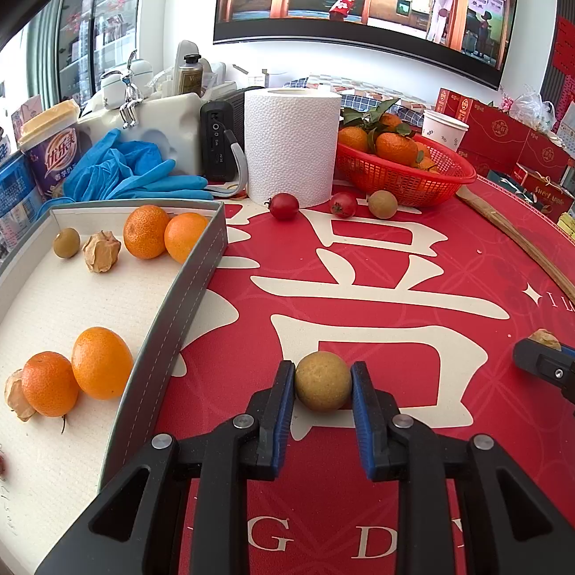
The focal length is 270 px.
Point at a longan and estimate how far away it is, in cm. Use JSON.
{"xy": [322, 386], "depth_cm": 10.5}
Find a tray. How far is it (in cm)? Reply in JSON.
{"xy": [169, 310], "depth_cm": 10.9}
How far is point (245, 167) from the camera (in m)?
0.203
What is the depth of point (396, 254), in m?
0.198
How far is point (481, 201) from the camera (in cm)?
27.8
